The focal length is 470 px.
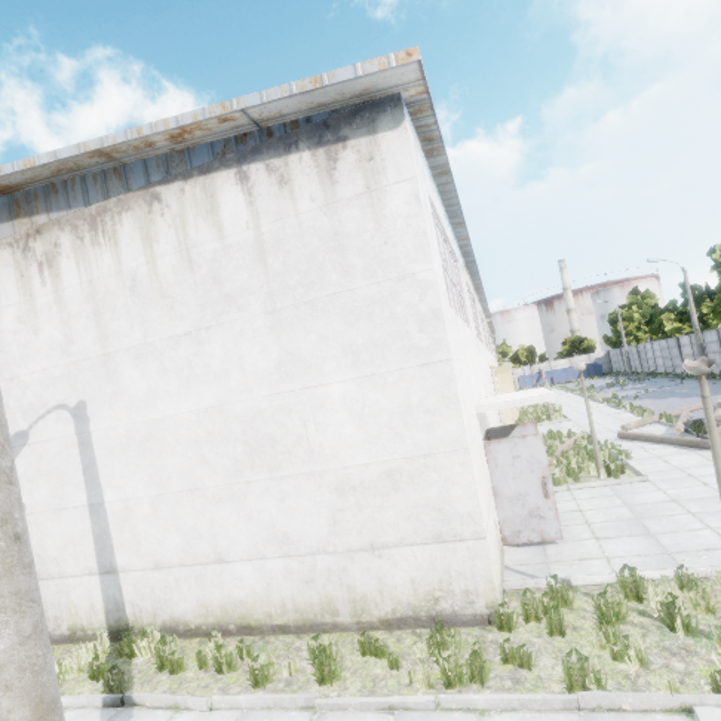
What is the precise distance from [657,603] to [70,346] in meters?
10.5

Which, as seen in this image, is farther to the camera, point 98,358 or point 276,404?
point 98,358

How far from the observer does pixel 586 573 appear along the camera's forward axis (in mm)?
7788

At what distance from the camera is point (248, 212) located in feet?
26.2

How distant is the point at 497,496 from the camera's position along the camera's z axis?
9604 mm

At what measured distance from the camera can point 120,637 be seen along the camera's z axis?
8.63 metres

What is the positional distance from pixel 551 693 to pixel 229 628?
5340 mm

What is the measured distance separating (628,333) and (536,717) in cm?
6738

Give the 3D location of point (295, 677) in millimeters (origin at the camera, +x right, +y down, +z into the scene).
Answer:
(-892, 4393, 6344)

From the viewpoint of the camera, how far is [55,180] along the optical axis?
9.15 meters

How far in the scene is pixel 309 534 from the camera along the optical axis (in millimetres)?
7569

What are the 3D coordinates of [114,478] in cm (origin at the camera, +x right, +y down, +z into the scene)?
(-452, 219, 872)

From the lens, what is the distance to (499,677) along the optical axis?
5.51 m

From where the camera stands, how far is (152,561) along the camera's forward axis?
845 centimetres

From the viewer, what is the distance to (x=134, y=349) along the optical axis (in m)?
8.63

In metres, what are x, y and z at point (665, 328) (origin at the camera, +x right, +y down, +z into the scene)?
(35.97, -3.65, 55.70)

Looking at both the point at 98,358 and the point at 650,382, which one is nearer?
the point at 98,358

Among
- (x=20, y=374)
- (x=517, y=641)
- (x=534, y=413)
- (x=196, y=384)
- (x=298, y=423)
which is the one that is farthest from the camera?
(x=534, y=413)

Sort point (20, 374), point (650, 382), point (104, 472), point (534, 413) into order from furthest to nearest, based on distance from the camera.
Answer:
point (650, 382) → point (534, 413) → point (20, 374) → point (104, 472)

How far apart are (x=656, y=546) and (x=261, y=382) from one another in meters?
7.61

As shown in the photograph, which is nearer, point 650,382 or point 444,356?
point 444,356

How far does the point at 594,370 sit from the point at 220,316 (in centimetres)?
7099

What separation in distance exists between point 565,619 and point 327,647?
3406mm
